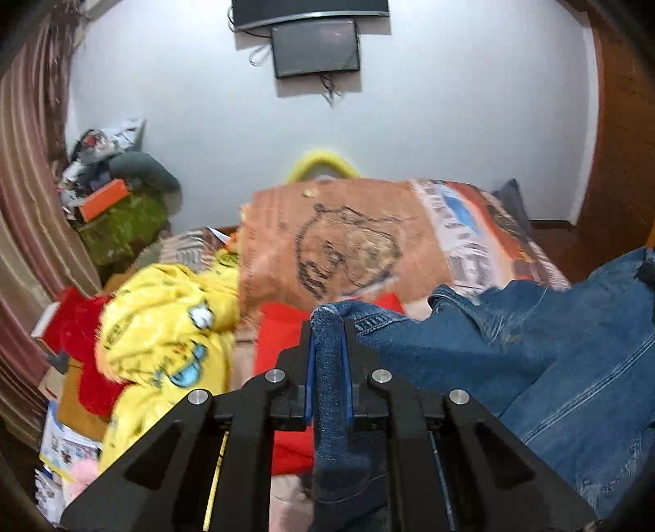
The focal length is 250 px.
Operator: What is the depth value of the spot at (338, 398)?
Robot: 10.9 cm
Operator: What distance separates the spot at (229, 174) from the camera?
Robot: 127.4 cm
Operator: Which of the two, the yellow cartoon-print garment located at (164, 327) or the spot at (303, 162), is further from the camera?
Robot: the spot at (303, 162)
